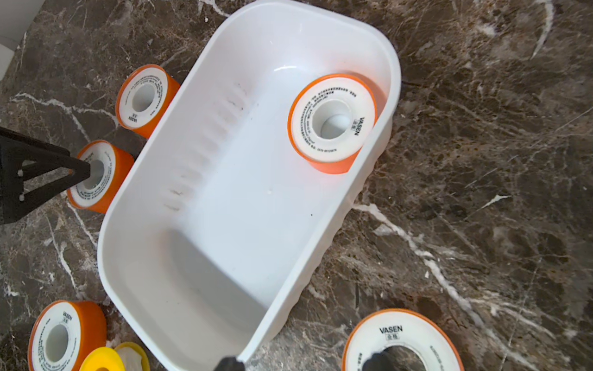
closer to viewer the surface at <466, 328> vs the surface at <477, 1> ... The surface at <466, 328>.
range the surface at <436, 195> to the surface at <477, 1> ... 155 millimetres.
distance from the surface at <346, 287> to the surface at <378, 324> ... 41 millimetres.
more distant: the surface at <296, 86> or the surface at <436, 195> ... The surface at <296, 86>.
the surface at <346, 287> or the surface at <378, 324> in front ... The surface at <378, 324>.
